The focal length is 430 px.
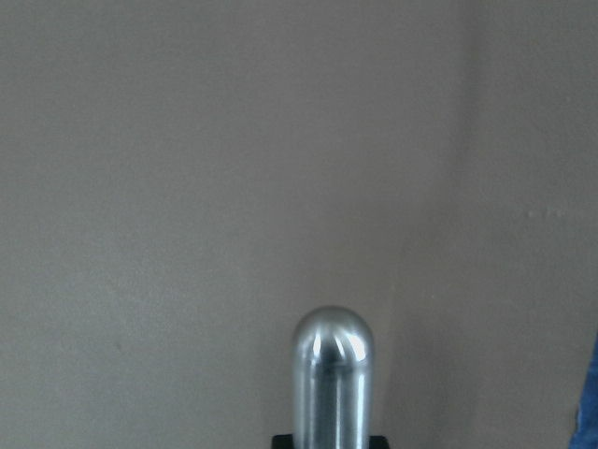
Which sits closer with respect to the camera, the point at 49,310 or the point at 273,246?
the point at 273,246

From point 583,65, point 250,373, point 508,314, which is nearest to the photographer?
point 583,65

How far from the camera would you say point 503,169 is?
14.2 cm

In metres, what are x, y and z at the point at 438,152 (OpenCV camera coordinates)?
(0.046, -0.025, 0.145)

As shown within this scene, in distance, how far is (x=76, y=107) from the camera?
171 mm

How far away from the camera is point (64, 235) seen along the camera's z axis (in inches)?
7.46

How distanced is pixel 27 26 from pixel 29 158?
5.2cm

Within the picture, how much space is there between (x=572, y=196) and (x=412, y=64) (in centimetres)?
6.7

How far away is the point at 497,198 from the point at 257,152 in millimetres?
85

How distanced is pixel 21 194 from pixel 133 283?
63 millimetres

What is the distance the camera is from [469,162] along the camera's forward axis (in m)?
0.14

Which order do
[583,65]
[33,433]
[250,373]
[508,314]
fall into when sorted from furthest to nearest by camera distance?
1. [33,433]
2. [250,373]
3. [508,314]
4. [583,65]

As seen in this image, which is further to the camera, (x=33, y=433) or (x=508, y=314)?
(x=33, y=433)

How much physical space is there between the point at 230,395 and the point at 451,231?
0.392ft

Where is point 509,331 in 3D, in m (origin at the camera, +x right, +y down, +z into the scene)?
(0.076, 0.038, 0.157)

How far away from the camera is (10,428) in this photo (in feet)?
0.78

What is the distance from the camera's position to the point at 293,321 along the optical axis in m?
0.18

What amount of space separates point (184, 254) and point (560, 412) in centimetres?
15.6

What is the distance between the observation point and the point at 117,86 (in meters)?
0.16

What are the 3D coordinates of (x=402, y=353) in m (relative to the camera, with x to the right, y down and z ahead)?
(0.040, 0.049, 0.169)

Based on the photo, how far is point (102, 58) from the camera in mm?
163

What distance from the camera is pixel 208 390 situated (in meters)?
0.20

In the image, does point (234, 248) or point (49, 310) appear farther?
point (49, 310)
